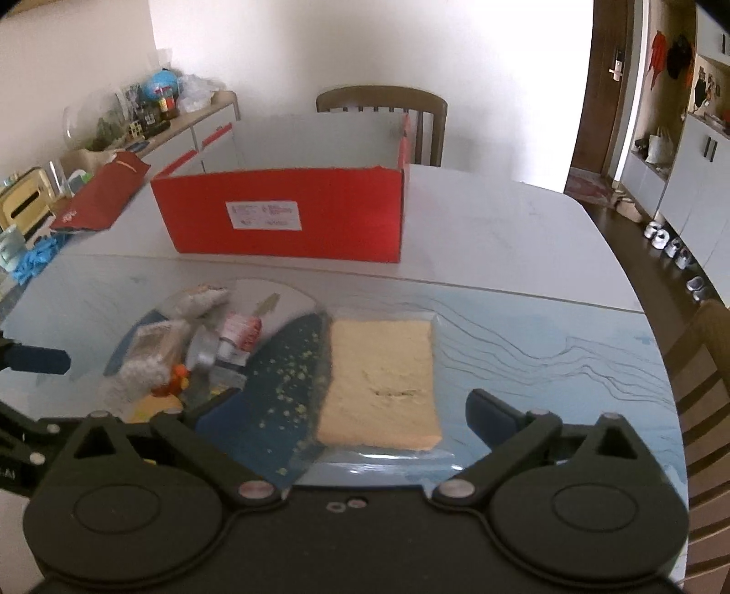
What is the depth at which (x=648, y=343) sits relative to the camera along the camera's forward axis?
254 mm

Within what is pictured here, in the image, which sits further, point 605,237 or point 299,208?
point 605,237

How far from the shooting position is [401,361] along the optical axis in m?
0.236

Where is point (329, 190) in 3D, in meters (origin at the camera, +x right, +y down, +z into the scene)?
(-0.026, -0.108, 0.290)

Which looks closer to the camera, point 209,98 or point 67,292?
point 67,292

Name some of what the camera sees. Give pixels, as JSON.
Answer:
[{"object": "clear bag", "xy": [381, 379]}]

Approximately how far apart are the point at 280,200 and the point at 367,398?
0.201 meters

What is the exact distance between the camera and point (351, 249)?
34.1 cm

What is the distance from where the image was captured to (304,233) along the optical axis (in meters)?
0.333

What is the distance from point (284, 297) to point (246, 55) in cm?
114.7

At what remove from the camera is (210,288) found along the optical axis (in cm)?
28.9

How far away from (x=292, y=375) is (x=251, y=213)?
0.566ft

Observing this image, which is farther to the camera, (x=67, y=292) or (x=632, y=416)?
(x=67, y=292)

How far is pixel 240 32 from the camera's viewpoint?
85.3 centimetres

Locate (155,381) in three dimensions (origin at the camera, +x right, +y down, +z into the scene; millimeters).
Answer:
(-154, 53, 222)

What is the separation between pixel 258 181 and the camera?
0.953 ft

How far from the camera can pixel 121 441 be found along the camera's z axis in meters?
0.063

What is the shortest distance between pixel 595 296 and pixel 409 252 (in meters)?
0.216
